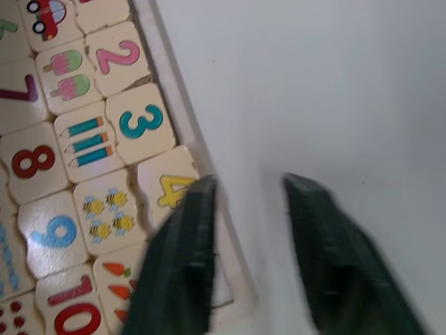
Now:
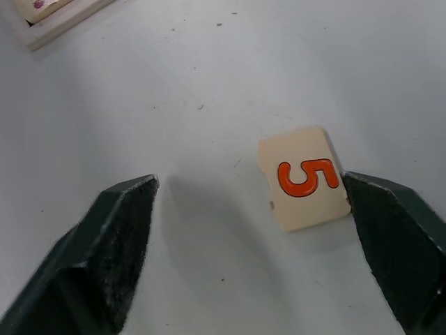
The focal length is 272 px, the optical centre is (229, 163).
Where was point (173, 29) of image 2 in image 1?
out of view
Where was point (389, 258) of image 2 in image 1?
on the gripper
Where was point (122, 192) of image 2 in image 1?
on the gripper
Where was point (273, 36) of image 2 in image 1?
out of view
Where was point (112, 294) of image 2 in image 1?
on the gripper
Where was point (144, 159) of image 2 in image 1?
out of view
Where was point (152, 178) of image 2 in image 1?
on the gripper
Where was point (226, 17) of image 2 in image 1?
out of view
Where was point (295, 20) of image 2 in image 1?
out of view
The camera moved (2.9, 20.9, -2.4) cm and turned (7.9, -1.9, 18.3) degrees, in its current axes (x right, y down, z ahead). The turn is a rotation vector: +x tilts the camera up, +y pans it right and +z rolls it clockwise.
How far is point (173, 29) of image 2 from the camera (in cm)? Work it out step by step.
In image 1: out of view, so can't triangulate
Depth: about 12.8 cm
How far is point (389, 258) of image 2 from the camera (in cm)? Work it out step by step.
In image 1: it moves with the camera, so can't triangulate
Depth: about 7.4 cm
